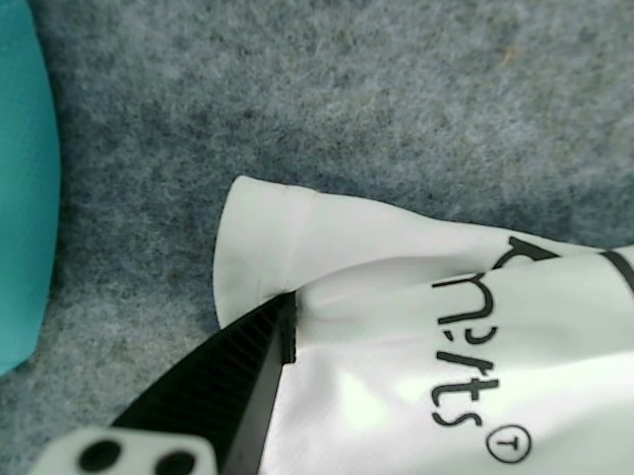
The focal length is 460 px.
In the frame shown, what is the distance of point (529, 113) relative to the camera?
0.349ft

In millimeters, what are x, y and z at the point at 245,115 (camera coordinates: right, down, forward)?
(-17, -29, 108)

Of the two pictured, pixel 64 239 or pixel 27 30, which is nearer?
pixel 27 30

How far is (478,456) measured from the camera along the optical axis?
0.118 metres

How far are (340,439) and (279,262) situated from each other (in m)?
0.050

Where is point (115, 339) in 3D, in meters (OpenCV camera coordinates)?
(-0.056, 0.028, 0.128)

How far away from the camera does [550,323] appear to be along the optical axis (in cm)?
11.0

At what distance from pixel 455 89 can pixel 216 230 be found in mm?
67

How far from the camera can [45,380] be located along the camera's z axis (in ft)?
0.435

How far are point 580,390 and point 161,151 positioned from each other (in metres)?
0.117

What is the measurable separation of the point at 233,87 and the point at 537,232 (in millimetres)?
82

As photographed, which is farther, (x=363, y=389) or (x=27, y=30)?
(x=363, y=389)

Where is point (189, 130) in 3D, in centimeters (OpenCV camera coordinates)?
(-3.0, -2.5, 10.9)

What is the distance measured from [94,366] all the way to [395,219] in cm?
9.3

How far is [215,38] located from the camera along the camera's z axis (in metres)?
0.103

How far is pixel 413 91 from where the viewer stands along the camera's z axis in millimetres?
105

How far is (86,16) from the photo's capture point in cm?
10.2

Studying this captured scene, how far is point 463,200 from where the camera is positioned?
113 mm

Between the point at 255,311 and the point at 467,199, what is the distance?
5.9 cm

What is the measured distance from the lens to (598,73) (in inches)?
4.07
